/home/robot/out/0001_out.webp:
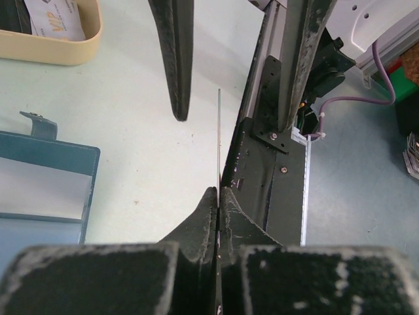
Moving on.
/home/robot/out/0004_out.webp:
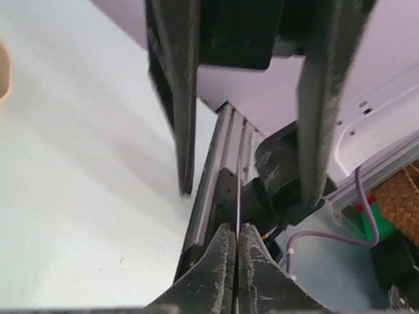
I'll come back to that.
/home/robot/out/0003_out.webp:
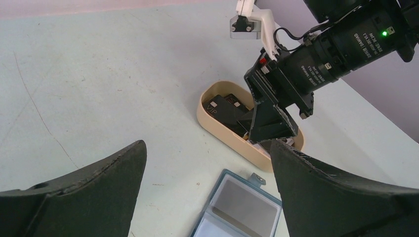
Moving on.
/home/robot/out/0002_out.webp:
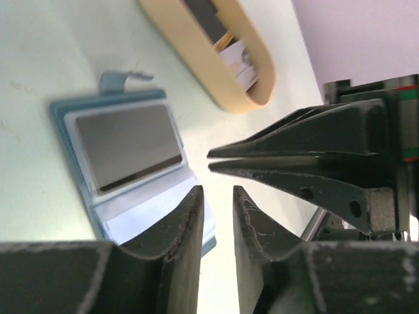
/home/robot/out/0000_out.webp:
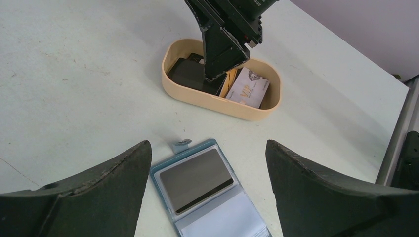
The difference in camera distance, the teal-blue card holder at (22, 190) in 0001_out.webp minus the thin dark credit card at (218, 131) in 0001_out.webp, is -15 cm.
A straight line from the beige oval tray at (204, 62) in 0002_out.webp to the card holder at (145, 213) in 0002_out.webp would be 15 cm long.
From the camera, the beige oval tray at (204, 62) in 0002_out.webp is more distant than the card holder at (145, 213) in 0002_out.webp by 6 cm.
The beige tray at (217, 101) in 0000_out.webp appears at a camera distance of 31 cm.
